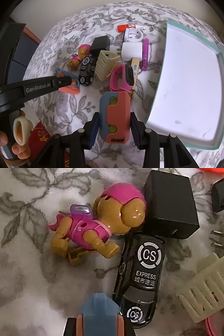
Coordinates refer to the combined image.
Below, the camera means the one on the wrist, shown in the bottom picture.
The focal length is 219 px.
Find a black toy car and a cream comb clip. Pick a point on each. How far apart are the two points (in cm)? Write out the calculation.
Black toy car: at (141, 278), depth ≈ 14.8 cm
Cream comb clip: at (212, 287), depth ≈ 13.5 cm
Gap in the image plane ≈ 4.9 cm
Depth gap = 14.8 − 13.5 = 1.3 cm
Straight-line distance = √(gap in the image plane² + depth gap²) = √(4.9² + 1.3²) = 5.1 cm
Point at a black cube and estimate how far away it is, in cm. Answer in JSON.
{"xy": [171, 203], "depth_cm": 15.9}
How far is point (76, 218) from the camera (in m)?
0.158
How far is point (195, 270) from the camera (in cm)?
17.8
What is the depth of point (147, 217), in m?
0.160
